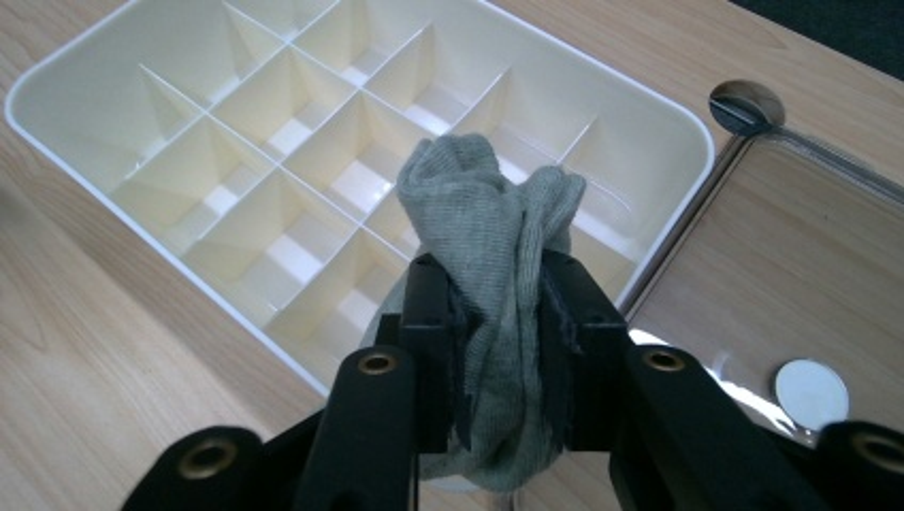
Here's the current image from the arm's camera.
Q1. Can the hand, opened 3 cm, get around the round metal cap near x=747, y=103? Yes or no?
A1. No.

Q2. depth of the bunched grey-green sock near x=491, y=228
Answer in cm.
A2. Around 8.6 cm.

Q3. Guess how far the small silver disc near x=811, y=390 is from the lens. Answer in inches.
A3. The depth is 9.3 in.

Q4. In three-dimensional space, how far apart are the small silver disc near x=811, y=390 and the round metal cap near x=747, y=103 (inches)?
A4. About 7.4 in apart.

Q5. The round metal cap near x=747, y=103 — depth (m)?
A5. Somewhere near 0.311 m.

